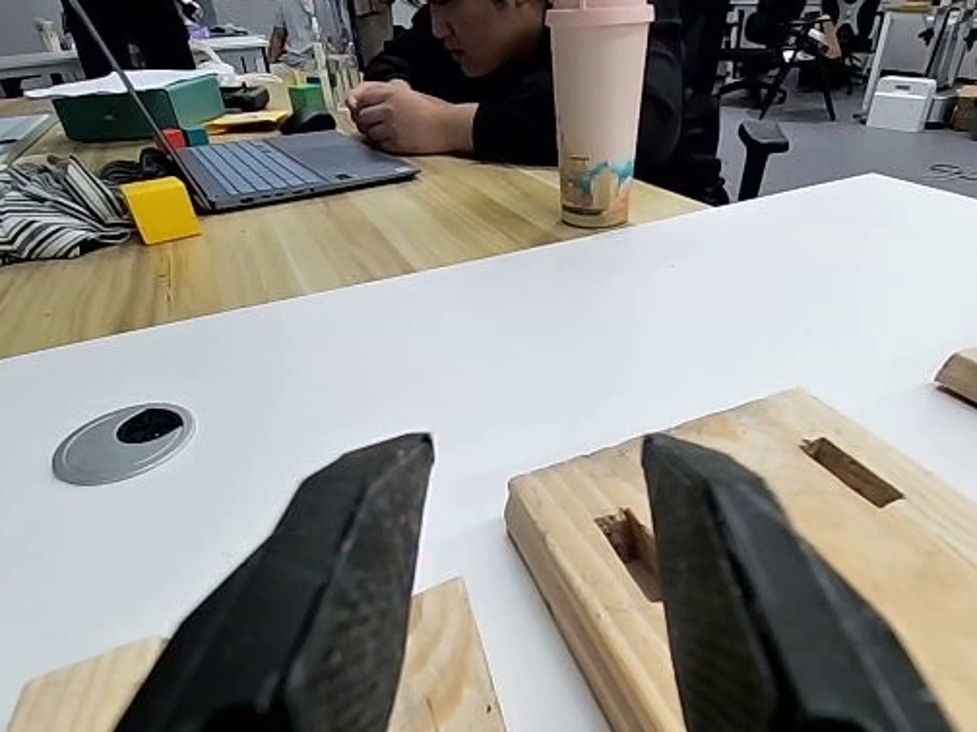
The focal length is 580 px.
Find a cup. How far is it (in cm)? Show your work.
Position in the image: (596, 20)
Endpoints: (555, 106), (640, 100)
Span in the image = √((640 - 555)² + (106 - 100)²) = 85 px
Real span ≈ 7.0 cm
Distance = focal length × real span / span in the image = 580 × 7.0 / 85 = 47.8 cm
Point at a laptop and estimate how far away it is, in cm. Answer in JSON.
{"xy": [243, 175], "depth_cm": 66.0}
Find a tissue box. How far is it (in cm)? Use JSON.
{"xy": [183, 109], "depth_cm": 89.5}
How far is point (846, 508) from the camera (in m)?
0.198
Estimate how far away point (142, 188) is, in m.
0.508
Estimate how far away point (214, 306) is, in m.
0.409
